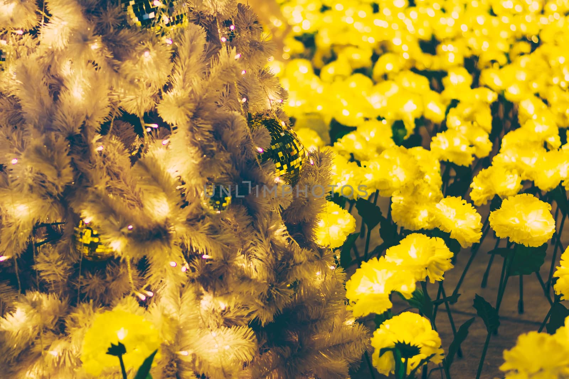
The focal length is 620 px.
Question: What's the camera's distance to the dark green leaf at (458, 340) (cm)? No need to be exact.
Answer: around 70 cm

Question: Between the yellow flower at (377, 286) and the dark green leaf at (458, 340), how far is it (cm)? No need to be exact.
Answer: around 14 cm

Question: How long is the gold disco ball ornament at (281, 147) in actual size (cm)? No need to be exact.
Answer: around 8 cm

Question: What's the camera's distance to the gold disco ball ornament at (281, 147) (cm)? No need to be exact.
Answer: around 68 cm

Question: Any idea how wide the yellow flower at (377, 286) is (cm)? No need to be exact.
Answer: around 7 cm

